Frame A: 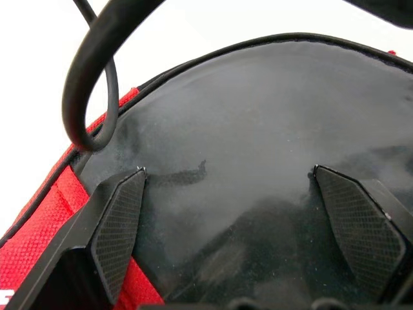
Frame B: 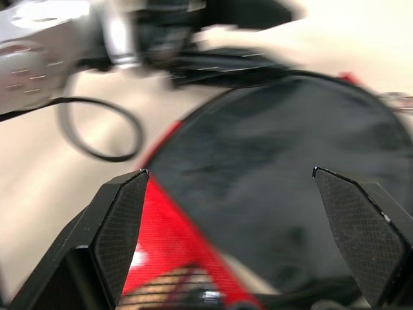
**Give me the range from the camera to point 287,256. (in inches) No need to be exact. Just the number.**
6

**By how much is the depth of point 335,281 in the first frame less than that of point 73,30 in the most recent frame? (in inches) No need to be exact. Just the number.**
3

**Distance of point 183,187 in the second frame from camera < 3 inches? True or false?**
False

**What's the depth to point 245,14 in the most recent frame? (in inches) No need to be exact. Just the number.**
7

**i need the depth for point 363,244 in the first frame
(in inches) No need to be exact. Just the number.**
3

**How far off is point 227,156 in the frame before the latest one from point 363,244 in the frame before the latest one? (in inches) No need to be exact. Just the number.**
2

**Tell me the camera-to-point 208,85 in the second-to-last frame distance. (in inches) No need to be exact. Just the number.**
5

